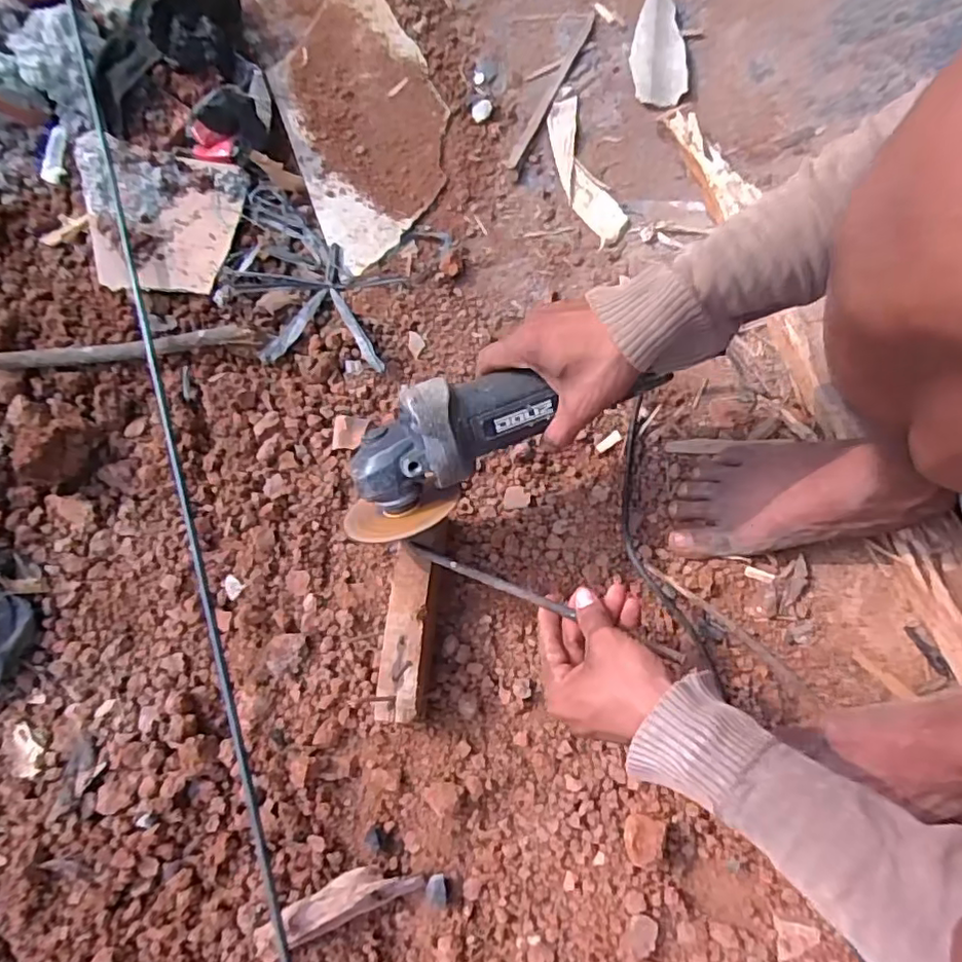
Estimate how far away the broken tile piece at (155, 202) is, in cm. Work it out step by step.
Edge pixels: (81, 185), (249, 185)
Actual size ≈ 18.4 cm
Size in the image = 249 − 81 = 168 px
Focal length ≈ 620 px
Depth = focal length × actual size / size in the image = 620 × 18.4 / 168 = 67.9 cm
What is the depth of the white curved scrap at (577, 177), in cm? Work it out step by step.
Edge pixels: (554, 102), (613, 244)
Actual size ≈ 17.0 cm
Size in the image = √((613 − 554)² + (244 − 102)²) = 154 px
Depth = focal length × actual size / size in the image = 620 × 17.0 / 154 = 68.4 cm
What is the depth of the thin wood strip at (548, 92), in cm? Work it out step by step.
Edge pixels: (595, 11), (510, 169)
Actual size ≈ 20.8 cm
Size in the image = √((595 − 510)² + (169 − 11)²) = 179 px
Depth = focal length × actual size / size in the image = 620 × 20.8 / 179 = 72.0 cm
